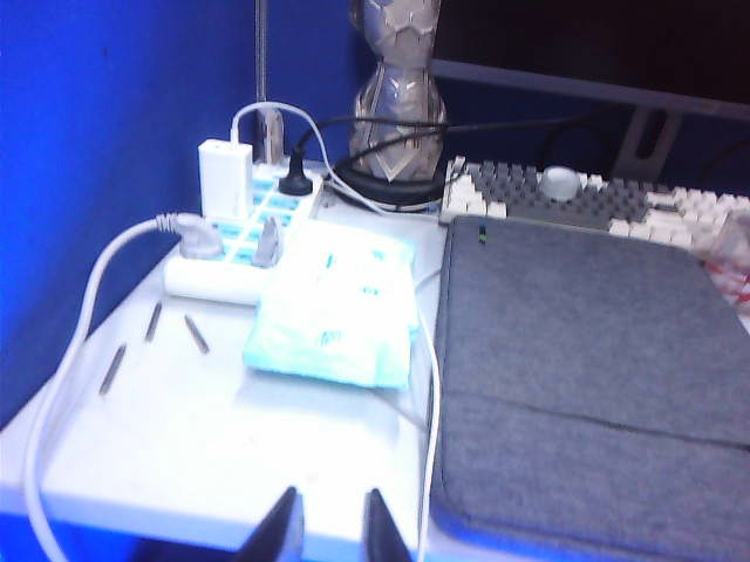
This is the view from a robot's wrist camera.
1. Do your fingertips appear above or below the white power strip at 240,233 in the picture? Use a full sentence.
The fingertips appear below the white power strip at 240,233 in the picture.
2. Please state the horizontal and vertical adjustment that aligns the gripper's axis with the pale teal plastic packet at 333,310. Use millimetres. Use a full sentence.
The in-plane displacement from the gripper axis to the pale teal plastic packet at 333,310 amounts to 30 millimetres to the left and 123 millimetres down.
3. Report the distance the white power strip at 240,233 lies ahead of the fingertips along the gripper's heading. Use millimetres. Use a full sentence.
Projected onto the approach axis, the distance from the fingertips to the white power strip at 240,233 comes to 394 millimetres.
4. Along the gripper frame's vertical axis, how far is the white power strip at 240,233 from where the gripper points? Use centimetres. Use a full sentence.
In gripper coordinates, the vertical correction needed to align with the white power strip at 240,233 is 12.3 centimetres down.
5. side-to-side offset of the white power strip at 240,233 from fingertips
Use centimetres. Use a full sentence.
Laterally, the white power strip at 240,233 lies away from the gripper tips by 13.0 centimetres to the left.
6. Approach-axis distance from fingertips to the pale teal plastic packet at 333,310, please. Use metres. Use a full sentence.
In the gripper's forward direction, the gap from the tips to the pale teal plastic packet at 333,310 measures 0.258 metres.
